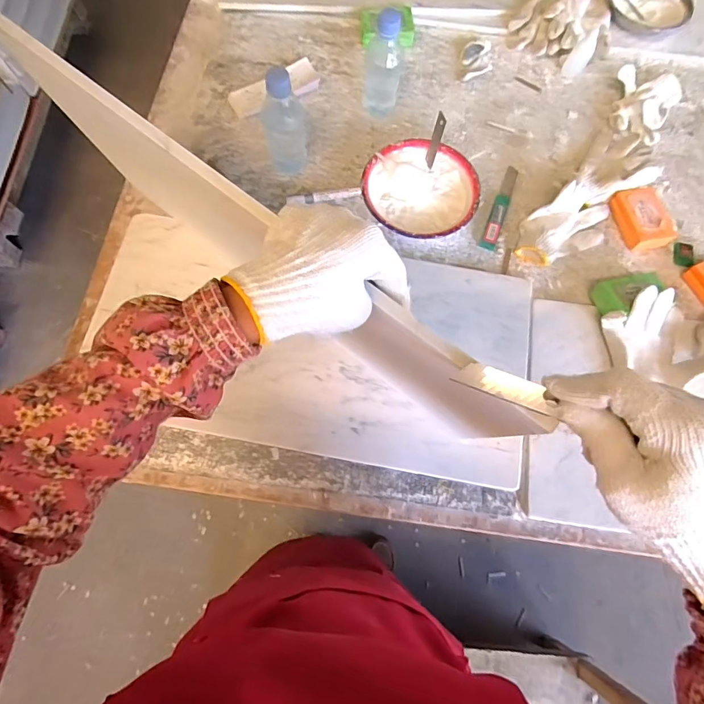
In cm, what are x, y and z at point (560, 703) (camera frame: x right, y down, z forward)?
(49.1, 82.5, 103.4)

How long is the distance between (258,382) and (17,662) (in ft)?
4.059

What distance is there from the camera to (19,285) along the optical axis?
1.564 meters

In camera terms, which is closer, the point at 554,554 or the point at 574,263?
the point at 574,263

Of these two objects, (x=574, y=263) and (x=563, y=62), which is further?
(x=563, y=62)

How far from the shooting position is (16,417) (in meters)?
0.230

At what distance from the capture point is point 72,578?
1270mm

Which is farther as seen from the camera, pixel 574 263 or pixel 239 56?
pixel 239 56

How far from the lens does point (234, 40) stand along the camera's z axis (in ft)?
2.595

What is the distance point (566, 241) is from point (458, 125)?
10.94 inches

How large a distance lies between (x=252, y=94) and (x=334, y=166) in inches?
7.33

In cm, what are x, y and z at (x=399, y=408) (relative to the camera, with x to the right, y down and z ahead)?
(6.4, 7.6, 59.4)

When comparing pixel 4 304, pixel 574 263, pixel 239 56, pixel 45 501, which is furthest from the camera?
pixel 4 304

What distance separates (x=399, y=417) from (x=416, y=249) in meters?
0.263

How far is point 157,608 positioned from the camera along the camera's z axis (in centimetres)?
125.4

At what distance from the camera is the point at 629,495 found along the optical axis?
0.779 feet

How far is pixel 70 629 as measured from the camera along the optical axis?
4.029 ft

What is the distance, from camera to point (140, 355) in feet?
0.744

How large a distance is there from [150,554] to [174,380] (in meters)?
1.313

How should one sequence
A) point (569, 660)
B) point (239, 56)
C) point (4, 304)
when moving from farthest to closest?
1. point (4, 304)
2. point (569, 660)
3. point (239, 56)

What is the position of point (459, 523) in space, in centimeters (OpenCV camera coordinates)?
(13.9, 22.2, 57.0)

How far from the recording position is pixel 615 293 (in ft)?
2.080

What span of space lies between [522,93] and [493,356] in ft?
1.699
